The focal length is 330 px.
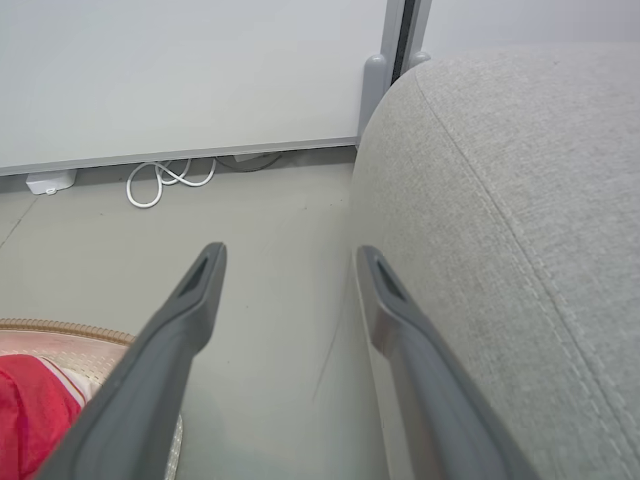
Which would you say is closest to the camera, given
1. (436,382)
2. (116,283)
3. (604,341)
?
(436,382)

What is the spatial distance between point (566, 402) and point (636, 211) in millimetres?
96

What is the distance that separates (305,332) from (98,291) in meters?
0.360

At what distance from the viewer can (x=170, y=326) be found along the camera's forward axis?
2.84 inches

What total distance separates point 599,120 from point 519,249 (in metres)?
0.111

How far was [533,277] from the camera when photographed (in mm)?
156

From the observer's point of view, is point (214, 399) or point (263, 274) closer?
point (214, 399)

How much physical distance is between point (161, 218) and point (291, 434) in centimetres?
47.2

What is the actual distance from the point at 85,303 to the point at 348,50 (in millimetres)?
624

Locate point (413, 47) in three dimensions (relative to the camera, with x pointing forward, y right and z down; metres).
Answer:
(0.587, 0.165, -0.342)

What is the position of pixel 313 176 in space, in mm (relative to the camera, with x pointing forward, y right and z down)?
(743, -17, -145)

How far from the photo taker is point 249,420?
0.415 metres

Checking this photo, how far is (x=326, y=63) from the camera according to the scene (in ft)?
1.909

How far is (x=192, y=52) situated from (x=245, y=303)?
0.431 m

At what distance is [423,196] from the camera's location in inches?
9.22

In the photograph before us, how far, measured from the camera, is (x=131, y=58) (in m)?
0.523

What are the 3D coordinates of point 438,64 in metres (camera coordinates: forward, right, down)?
(0.312, 0.111, -0.165)

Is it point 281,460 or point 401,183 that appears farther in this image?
point 281,460

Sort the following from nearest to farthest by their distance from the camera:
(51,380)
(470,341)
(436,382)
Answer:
(436,382) < (470,341) < (51,380)

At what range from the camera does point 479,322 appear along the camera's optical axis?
168mm

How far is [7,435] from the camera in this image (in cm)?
28.1

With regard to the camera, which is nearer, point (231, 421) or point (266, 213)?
point (231, 421)

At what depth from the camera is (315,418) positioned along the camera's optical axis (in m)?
0.421
